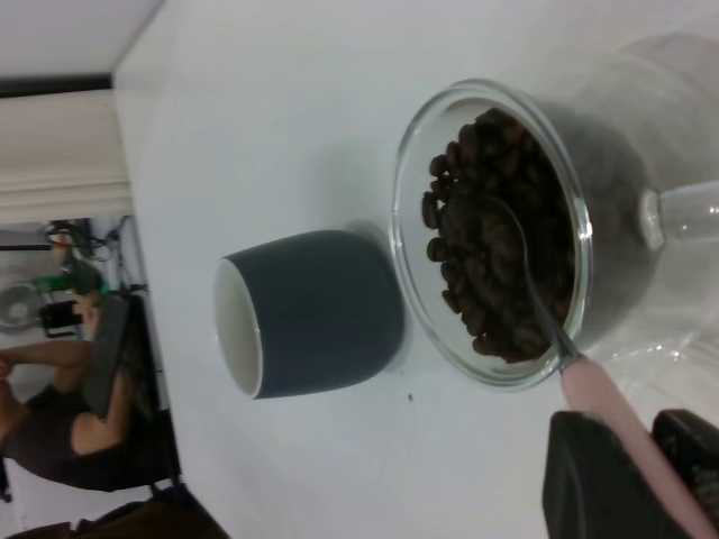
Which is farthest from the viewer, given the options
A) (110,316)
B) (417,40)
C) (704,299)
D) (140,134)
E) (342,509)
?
(110,316)

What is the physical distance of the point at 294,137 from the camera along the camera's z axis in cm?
46.3

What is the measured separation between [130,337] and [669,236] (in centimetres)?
131.2

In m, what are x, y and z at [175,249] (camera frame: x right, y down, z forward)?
(-0.208, -0.031, 0.801)

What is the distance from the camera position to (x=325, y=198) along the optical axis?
44.0 cm

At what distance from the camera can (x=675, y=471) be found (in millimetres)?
114

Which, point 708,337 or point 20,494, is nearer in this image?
point 708,337

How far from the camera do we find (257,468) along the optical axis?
26.55 inches

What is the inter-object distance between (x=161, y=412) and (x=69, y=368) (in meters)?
0.856

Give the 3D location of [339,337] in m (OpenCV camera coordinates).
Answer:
(-0.007, 0.032, 0.355)

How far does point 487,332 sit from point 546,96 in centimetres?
10.6

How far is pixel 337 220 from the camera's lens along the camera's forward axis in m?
0.430

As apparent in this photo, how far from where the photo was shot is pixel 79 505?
7.679 feet

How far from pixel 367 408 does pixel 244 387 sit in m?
0.100

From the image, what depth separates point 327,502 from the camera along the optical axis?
21.10 inches

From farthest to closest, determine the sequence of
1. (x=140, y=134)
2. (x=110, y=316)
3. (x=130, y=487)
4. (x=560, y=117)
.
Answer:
(x=130, y=487)
(x=110, y=316)
(x=140, y=134)
(x=560, y=117)

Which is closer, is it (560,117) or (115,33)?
(560,117)

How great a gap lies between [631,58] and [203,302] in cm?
57.2

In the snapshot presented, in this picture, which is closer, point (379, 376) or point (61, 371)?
point (379, 376)

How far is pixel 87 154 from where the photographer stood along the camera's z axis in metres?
0.921

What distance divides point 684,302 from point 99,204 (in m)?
0.842

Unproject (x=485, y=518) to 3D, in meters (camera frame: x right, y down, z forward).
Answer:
(0.068, 0.125, 0.355)

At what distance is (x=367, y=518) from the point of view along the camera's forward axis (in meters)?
0.478
